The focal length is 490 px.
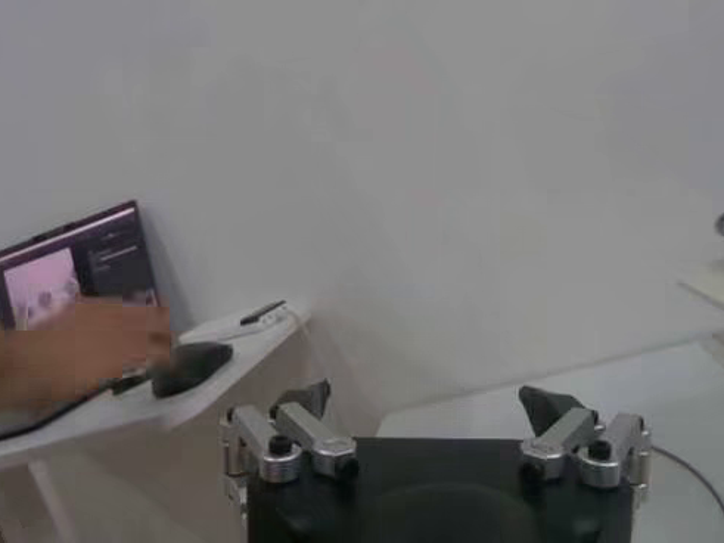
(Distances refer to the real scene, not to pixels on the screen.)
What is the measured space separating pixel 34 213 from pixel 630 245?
38.88 inches

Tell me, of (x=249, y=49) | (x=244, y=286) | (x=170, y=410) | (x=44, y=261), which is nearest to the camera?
(x=170, y=410)

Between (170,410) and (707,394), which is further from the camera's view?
(707,394)

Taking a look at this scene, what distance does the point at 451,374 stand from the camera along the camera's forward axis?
0.741 m

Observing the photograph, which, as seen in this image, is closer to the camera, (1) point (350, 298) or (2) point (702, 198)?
(2) point (702, 198)

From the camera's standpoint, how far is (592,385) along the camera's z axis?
24.56 inches

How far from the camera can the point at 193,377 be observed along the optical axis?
511 mm

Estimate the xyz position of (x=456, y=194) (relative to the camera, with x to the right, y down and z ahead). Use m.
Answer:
(0.136, -0.110, 0.684)

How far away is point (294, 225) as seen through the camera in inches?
30.12

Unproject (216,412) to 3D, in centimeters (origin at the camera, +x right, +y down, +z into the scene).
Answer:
(-24.9, 24.2, 86.0)

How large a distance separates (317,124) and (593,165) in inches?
15.51

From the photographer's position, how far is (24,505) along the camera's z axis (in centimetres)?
93.2

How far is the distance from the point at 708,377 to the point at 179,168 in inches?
31.81

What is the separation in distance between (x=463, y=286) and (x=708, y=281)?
387mm

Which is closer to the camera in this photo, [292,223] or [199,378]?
[199,378]

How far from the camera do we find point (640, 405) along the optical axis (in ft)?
1.779

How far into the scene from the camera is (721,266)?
1.141 feet

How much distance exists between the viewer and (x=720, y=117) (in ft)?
1.871

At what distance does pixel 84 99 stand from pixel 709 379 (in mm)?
998

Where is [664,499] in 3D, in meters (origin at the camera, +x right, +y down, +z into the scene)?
(0.269, 0.203, 0.404)

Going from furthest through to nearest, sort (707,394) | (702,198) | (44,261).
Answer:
(44,261) > (702,198) > (707,394)

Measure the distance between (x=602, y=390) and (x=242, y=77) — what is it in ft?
2.215

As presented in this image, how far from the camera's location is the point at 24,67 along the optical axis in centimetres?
85.1
